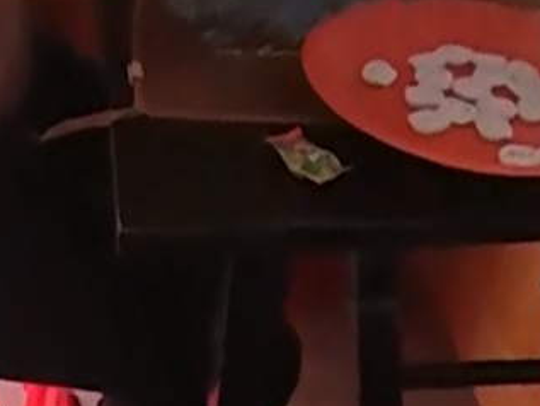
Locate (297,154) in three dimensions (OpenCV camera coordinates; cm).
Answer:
(1.4, -2.5, 52.4)

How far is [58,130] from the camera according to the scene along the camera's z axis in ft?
1.821

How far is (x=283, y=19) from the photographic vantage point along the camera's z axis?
0.647 meters

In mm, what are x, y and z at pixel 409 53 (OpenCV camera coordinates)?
(86, -92, 627)

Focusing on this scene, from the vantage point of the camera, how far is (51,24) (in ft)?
2.714

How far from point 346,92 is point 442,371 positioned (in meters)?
0.227

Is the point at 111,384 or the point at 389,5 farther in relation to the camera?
the point at 111,384

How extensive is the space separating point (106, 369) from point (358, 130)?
408mm

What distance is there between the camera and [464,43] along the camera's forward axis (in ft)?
2.110

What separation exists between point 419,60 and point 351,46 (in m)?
0.046

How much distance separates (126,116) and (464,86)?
20.3cm

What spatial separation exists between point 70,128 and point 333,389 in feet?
1.297

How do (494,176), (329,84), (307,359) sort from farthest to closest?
1. (307,359)
2. (329,84)
3. (494,176)

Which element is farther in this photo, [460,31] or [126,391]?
[126,391]

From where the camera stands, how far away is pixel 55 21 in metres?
0.826

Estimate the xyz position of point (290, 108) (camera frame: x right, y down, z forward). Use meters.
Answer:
(0.013, -0.061, 0.654)

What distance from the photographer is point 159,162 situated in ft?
1.962

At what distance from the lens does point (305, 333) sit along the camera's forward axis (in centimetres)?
83.8

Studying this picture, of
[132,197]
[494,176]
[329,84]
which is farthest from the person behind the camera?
[132,197]

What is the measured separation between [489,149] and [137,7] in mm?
282

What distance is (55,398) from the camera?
1.308 meters

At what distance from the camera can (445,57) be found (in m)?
0.632

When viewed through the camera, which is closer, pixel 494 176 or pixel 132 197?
pixel 494 176
